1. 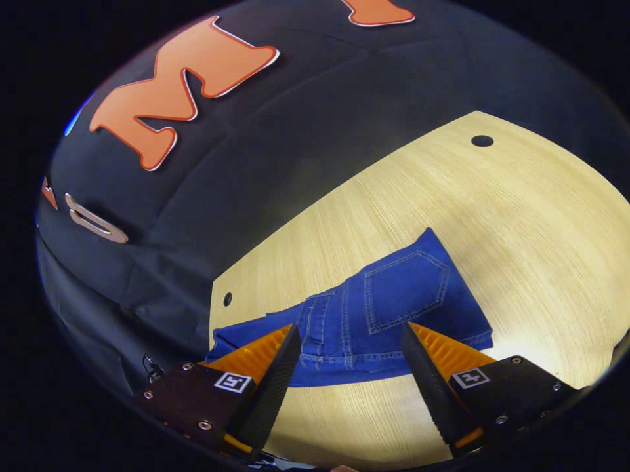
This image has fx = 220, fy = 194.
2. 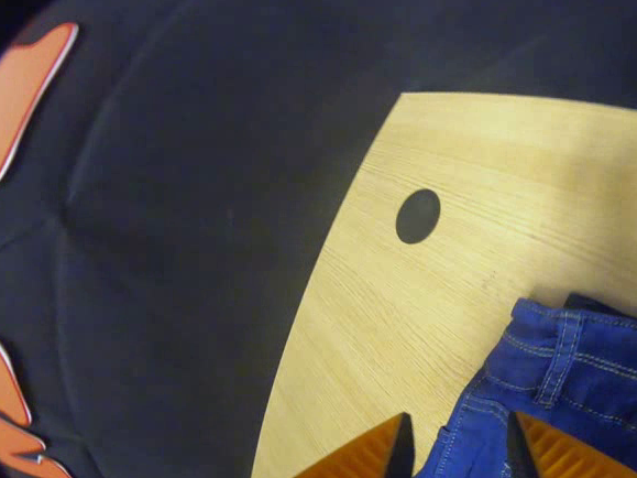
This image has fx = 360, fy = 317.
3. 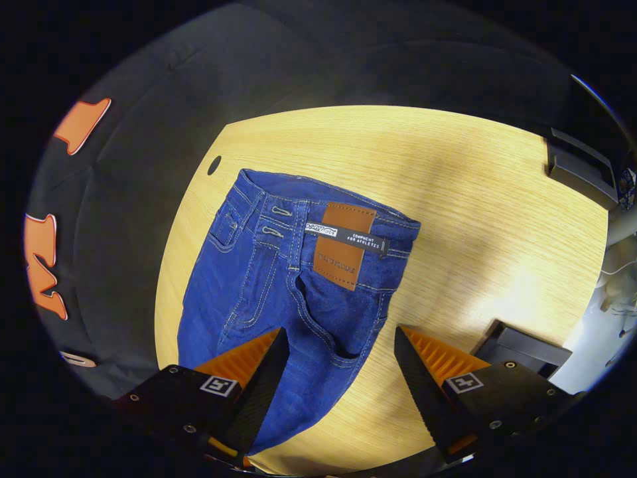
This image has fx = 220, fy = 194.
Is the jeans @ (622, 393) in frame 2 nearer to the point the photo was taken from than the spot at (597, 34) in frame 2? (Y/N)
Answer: Y
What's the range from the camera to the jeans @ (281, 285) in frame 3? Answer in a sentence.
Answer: The camera is 7.2 inches from the jeans @ (281, 285) in frame 3.
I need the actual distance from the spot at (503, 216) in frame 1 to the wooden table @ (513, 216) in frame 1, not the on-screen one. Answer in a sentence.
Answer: It comes to 0.6 inches.
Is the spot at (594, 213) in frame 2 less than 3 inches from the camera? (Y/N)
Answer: N
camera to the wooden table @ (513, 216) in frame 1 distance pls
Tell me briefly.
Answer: Maybe 7.5 inches.
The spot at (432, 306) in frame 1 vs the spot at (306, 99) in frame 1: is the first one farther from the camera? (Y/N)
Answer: N
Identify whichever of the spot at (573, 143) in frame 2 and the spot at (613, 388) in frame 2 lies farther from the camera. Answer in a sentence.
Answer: It would be the spot at (573, 143) in frame 2.
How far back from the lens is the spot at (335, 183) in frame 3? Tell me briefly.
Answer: Depth: 7.5 inches.
